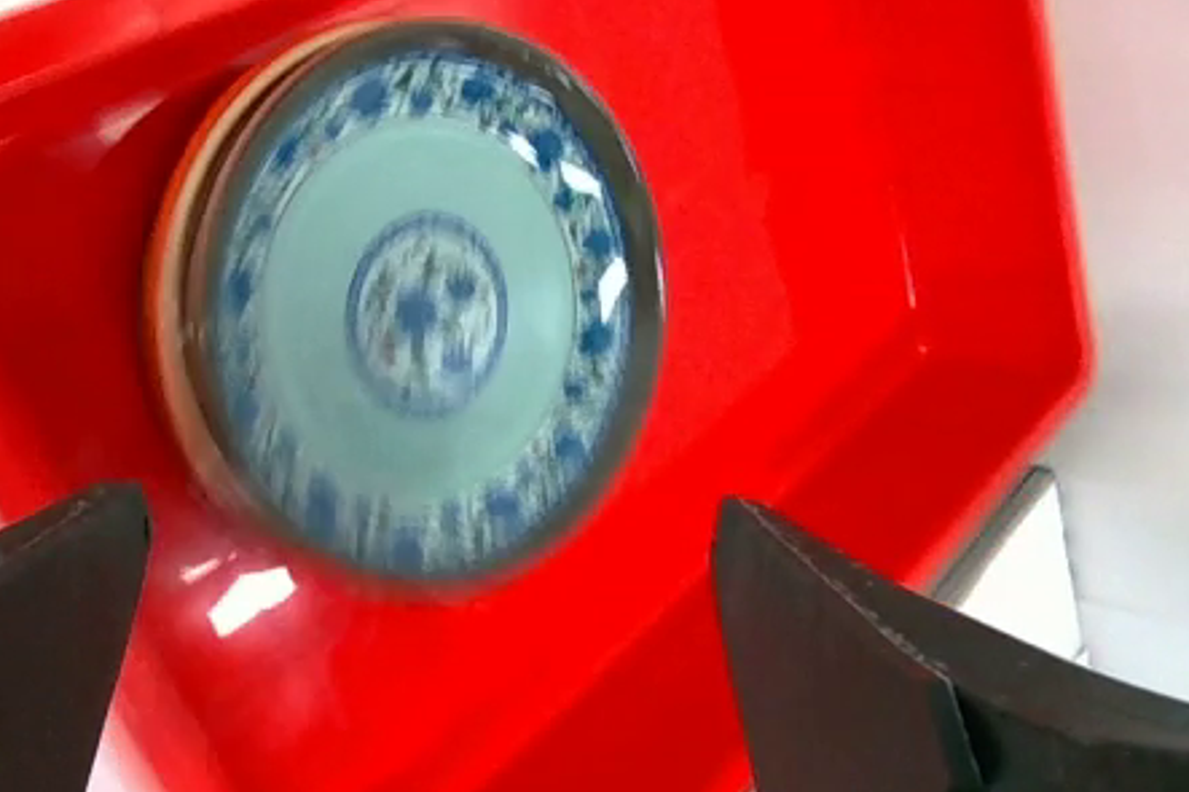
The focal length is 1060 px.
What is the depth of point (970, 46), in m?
0.446
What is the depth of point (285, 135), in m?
0.261
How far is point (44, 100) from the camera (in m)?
0.234
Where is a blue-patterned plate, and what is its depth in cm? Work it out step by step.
Location: (425, 304)
Opposite edges: (422, 25), (422, 578)
Size in the image = 578 − 25 = 553 px
True size ≈ 15.1 cm
Depth = focal length × true size / size in the image = 1060 × 15.1 / 553 = 28.9 cm
